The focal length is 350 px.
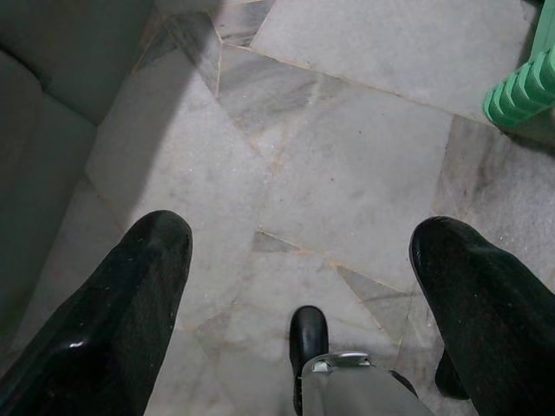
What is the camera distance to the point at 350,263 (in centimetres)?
66.7

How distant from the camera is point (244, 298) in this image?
0.660 m

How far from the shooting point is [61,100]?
50.9 cm

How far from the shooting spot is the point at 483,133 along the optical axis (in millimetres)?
695

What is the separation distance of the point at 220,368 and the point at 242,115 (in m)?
0.481

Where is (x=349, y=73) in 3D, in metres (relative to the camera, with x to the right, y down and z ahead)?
(0.144, -0.279, 0.709)

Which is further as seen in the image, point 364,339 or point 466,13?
point 466,13

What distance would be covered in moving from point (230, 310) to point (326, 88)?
1.545ft

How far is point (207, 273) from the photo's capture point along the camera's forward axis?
26.13 inches

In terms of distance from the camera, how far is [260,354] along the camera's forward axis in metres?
0.650

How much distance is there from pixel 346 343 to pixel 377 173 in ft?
1.071

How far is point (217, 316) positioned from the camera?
65.6cm

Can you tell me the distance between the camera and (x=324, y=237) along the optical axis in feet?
2.207

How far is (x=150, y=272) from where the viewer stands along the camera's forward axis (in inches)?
2.81

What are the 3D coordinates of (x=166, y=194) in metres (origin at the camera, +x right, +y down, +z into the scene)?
(-0.216, -0.032, 0.678)

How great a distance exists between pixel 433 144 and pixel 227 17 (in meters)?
0.489

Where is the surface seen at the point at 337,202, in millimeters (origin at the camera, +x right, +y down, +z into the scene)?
(113, -17, 680)

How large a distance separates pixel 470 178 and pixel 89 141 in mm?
724

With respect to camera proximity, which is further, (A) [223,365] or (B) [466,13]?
(B) [466,13]
